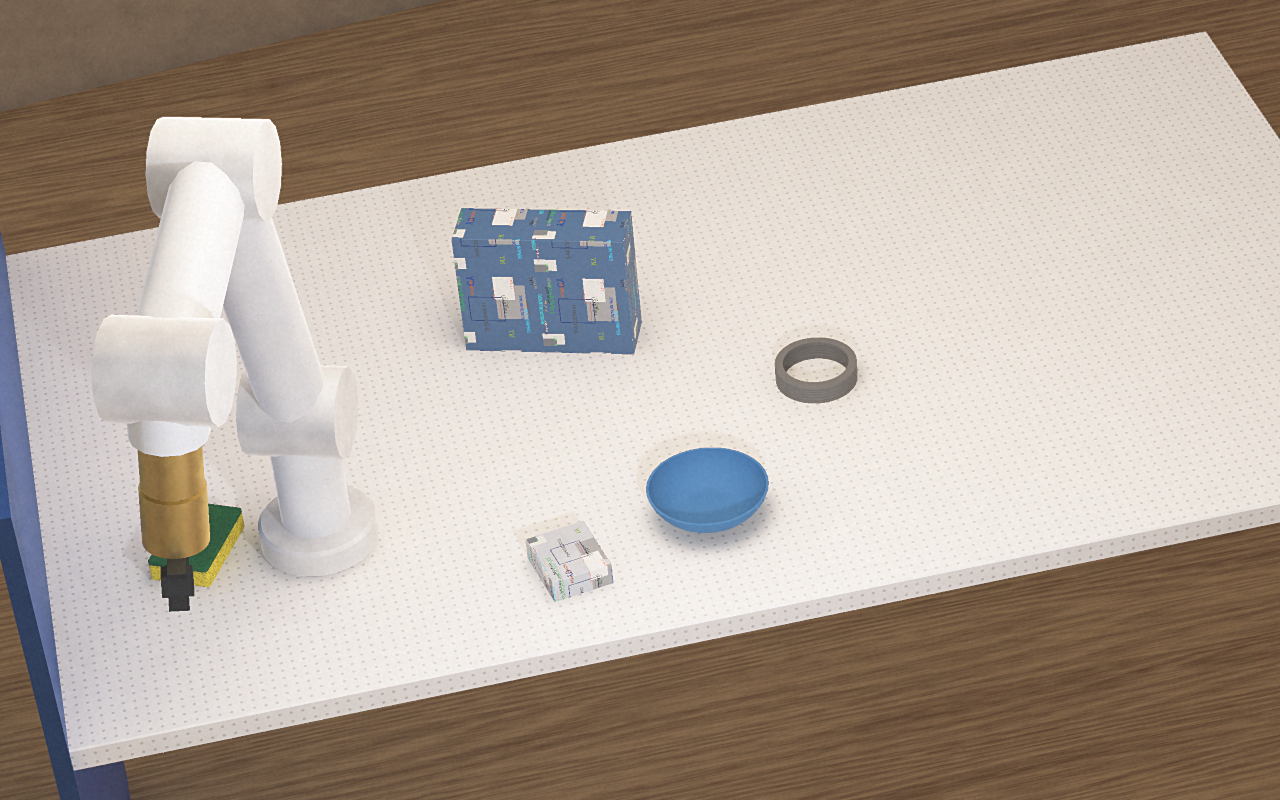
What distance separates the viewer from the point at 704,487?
3.833 metres

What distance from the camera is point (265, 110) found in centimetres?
622.8

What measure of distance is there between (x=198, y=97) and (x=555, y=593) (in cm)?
278.4

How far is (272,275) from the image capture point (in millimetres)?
3477

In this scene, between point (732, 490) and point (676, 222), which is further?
point (676, 222)

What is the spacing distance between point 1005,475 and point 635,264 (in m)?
0.525

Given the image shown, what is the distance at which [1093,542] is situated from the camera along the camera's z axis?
12.200 ft

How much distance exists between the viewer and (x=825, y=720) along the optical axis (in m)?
4.847

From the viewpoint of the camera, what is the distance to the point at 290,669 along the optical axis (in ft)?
11.985

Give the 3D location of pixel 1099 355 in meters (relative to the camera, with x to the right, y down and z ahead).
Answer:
(0.530, -0.051, 3.975)

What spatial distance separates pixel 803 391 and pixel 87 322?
0.895 metres

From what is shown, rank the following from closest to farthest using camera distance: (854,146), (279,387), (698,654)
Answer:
(279,387), (854,146), (698,654)

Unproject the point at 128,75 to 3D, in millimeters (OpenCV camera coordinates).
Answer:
(-941, -597, 6344)

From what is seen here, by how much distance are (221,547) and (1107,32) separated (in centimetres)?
287.7

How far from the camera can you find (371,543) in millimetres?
3788

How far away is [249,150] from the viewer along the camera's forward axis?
332.5 centimetres

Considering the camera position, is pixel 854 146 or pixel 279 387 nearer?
pixel 279 387
